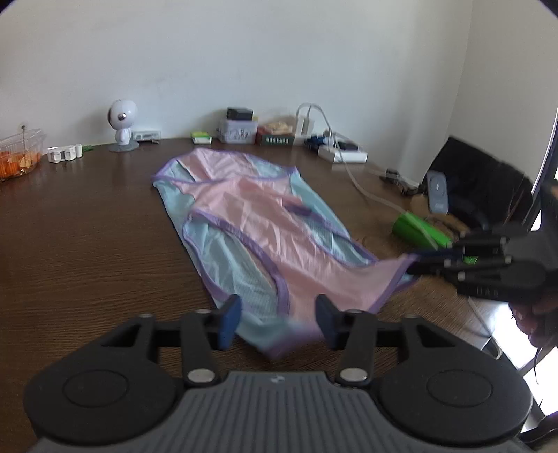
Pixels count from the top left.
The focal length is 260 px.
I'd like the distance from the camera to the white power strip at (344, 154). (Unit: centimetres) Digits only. 67.3
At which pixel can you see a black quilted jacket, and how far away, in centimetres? Black quilted jacket not found.
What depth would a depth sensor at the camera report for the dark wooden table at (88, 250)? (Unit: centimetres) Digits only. 22.5
